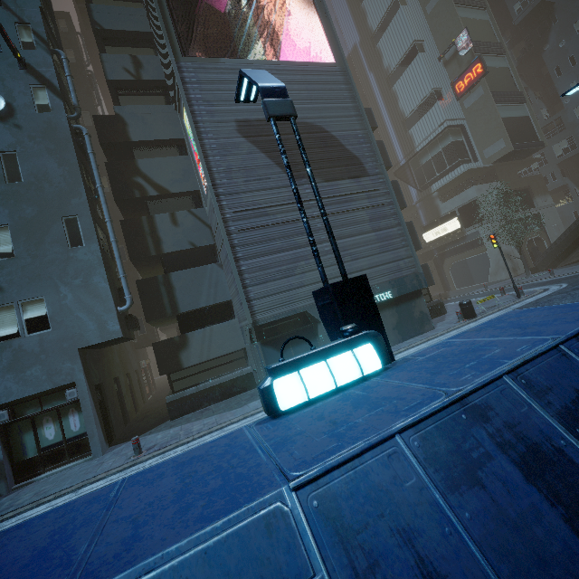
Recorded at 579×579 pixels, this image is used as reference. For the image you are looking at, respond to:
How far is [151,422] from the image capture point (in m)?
13.7

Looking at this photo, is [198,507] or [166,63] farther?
[166,63]

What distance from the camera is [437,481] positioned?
148cm

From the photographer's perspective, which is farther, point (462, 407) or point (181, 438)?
point (181, 438)

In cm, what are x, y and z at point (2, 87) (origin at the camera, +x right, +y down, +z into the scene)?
(-1168, -822, 1177)

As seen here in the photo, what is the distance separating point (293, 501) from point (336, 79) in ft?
62.4

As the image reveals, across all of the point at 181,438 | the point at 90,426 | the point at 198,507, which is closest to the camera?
the point at 198,507

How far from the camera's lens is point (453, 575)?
1228 mm

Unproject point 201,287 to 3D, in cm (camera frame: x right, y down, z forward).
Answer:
(-433, -11, 1421)

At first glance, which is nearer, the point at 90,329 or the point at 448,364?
the point at 448,364

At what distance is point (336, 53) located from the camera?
1597 centimetres

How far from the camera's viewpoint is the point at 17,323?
34.7 ft

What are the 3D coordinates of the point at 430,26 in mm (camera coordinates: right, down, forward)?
(16021, -29929, 32969)

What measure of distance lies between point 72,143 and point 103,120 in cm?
297

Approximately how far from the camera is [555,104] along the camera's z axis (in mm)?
41406

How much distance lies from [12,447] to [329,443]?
13.7 m

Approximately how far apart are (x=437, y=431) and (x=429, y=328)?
47.5 feet

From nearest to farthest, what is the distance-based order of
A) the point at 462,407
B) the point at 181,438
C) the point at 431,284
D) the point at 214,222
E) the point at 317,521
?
the point at 317,521
the point at 462,407
the point at 181,438
the point at 214,222
the point at 431,284

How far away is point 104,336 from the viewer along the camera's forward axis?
1123 cm

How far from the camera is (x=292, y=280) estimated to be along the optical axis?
12555mm

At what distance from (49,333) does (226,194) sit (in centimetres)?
858

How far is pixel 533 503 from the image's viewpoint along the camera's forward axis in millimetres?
1440

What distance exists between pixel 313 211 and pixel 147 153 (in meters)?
9.37
